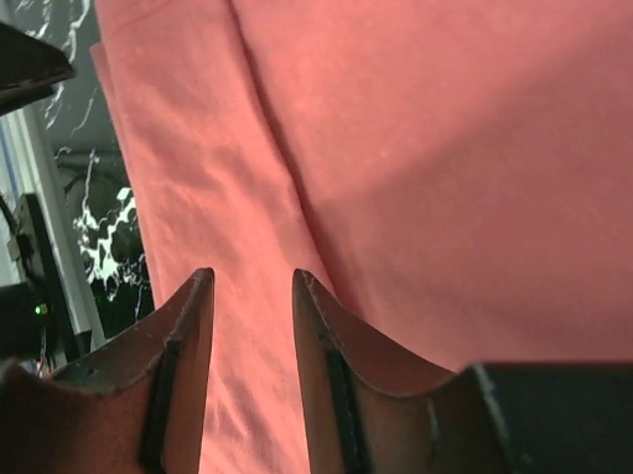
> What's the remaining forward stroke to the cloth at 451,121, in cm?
2.2 centimeters ahead.
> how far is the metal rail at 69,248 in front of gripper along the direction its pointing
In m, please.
Something like 0.129 meters.
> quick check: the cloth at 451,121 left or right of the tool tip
I'd say right.
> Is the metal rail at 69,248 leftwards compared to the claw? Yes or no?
Yes
